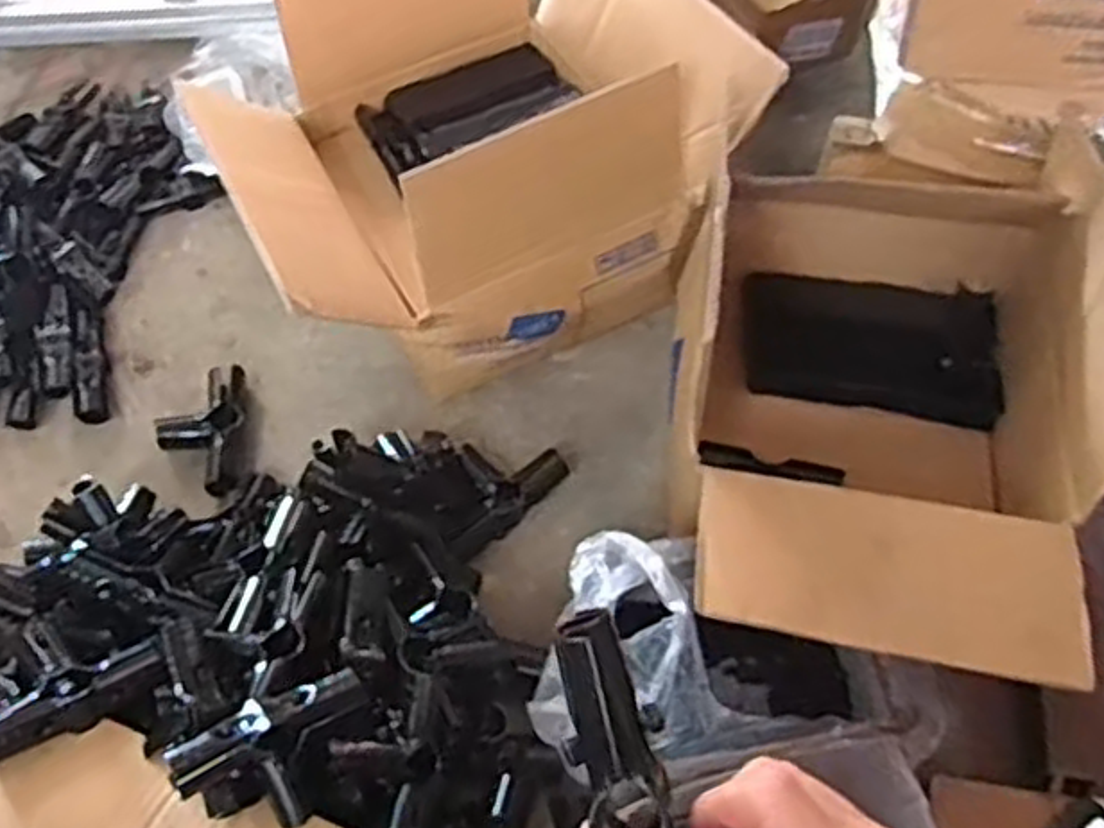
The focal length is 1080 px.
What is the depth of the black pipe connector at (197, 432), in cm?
103.1
